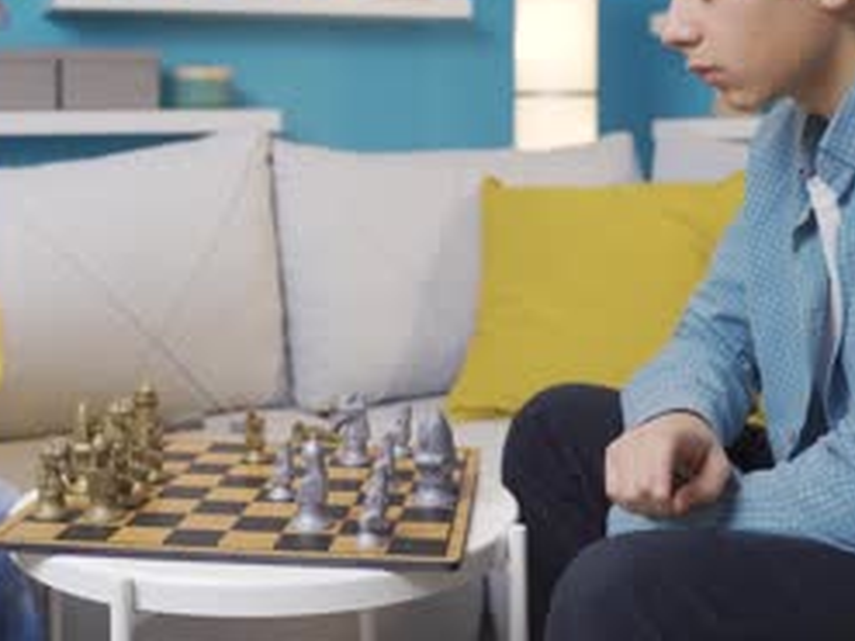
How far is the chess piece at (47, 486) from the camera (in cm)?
137.0
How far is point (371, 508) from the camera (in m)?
1.29
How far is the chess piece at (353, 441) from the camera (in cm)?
161.6
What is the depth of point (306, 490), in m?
1.34
